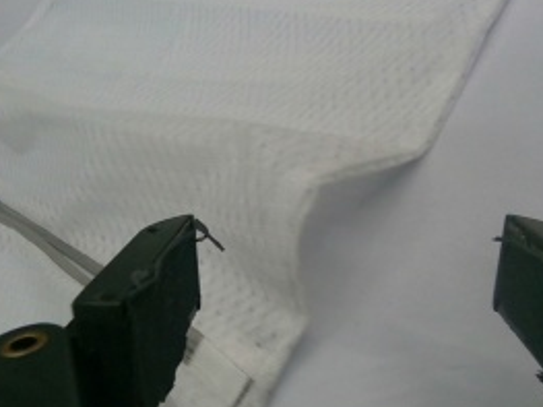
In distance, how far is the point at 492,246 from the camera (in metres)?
0.15

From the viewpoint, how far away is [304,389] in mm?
153

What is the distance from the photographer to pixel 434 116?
7.54 inches

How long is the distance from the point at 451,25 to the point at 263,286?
155mm

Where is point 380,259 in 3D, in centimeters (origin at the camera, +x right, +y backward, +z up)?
(4.2, -16.9, -2.1)

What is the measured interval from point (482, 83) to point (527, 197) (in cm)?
6.1

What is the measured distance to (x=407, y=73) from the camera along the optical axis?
21.1cm

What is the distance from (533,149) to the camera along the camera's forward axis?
168 millimetres

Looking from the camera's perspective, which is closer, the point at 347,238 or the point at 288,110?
the point at 347,238

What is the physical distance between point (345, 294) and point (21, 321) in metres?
0.16

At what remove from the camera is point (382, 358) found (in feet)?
0.49

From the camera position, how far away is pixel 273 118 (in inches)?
9.21

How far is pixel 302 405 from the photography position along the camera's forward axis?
0.15 m

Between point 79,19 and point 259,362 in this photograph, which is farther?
point 79,19

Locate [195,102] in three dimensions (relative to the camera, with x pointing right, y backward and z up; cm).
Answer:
(-4.3, -26.3, 5.8)

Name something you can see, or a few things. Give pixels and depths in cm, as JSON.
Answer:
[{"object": "small label", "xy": [213, 374], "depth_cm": 16.9}]

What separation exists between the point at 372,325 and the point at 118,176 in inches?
6.18

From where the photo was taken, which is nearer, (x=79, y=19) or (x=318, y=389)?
(x=318, y=389)
